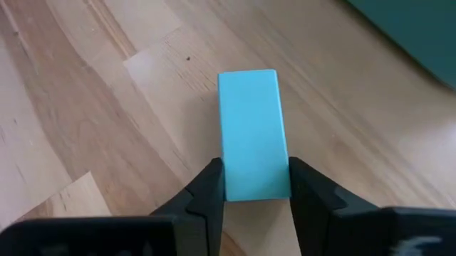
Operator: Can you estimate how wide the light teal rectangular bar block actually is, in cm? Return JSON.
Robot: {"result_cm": 2.7}
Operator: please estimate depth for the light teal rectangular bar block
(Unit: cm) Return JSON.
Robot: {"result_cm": 9.9}
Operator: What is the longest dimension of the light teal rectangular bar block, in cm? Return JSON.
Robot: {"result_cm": 5.7}
